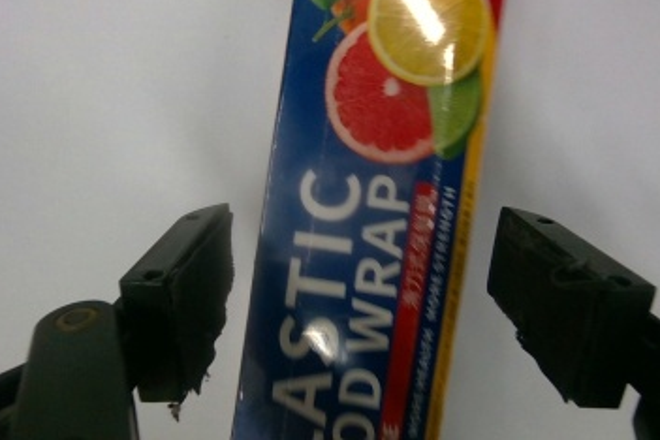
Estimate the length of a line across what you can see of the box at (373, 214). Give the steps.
Actual size ≈ 4.8 cm
Endpoints: (266, 199), (469, 228)
Size in the image = √((469 - 266)² + (228 - 199)²) = 205 px
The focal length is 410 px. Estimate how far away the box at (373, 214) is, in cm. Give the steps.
Depth = focal length × actual size / size in the image = 410 × 4.8 / 205 = 9.6 cm
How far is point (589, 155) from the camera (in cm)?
15.4
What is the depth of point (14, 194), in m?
0.14
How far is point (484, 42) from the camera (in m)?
0.10
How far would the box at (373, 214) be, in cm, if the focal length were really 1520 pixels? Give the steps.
Depth = focal length × actual size / size in the image = 1520 × 4.8 / 205 = 35.6 cm
